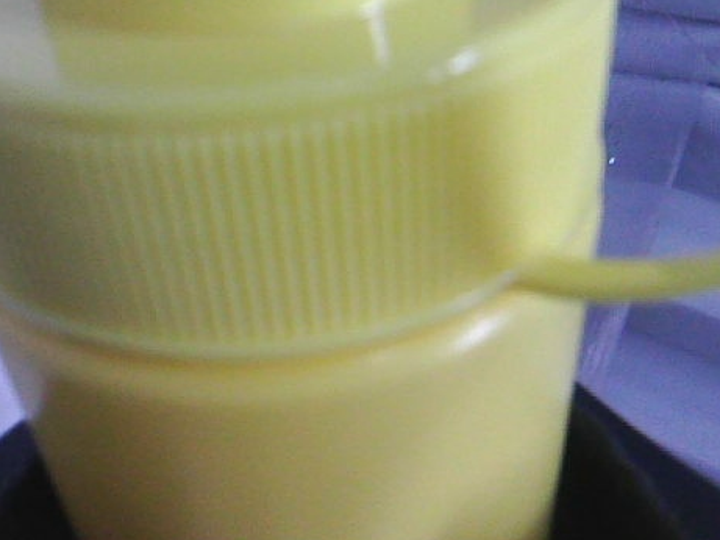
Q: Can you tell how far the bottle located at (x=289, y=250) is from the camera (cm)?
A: around 5.8 centimeters
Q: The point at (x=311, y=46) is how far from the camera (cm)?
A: around 6.1 centimeters
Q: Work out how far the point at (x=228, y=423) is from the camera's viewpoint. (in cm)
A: around 6.4 centimeters
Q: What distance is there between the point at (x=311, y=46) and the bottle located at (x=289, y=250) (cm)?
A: around 1.7 centimeters
